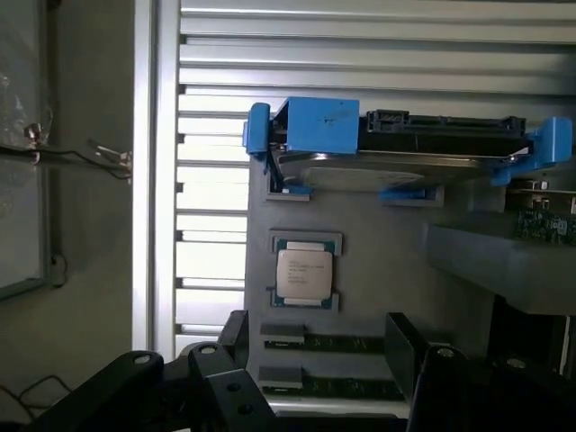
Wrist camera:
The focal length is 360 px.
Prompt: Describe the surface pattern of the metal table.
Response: Parallel ridges and grooves

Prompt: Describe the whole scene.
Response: A black gripper reaches over a ribbed silver metal surface where computer parts sit in a grey fixture. A processor and two green circuit sticks are held in the fixture, with a drive in a blue bracket above them. A plain floor with some dark cables is visible off to the left.

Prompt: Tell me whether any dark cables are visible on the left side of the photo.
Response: Yes, there are

Prompt: I want the one farther from the camera, the grey tray located at (377, 260) or the green card located at (544, 225). Reply in plain English.
Response: Of the grey tray located at (377, 260) and the green card located at (544, 225), the more remote from the camera is the grey tray.

